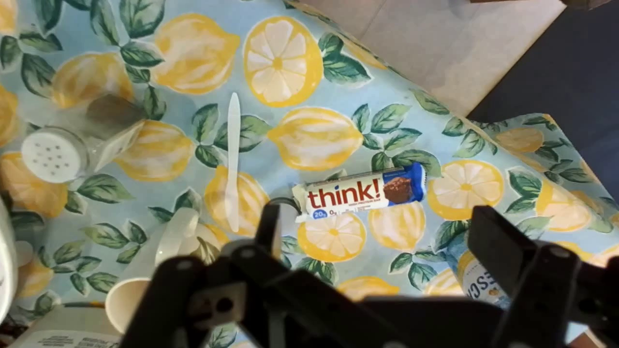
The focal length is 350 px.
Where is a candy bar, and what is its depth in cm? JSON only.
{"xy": [375, 190], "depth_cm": 35.6}
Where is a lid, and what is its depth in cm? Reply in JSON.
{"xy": [54, 157], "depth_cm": 25.3}
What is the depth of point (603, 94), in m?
1.119
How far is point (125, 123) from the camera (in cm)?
31.3
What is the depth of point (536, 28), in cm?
104.3
